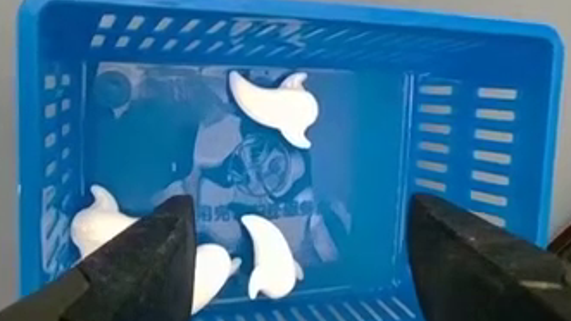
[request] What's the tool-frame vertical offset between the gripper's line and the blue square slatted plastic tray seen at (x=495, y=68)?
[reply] Up: 11 mm.
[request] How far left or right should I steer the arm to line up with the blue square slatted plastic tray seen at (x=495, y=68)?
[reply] Right: 71 mm.
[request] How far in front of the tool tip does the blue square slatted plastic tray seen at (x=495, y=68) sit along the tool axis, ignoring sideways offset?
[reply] About 83 mm.
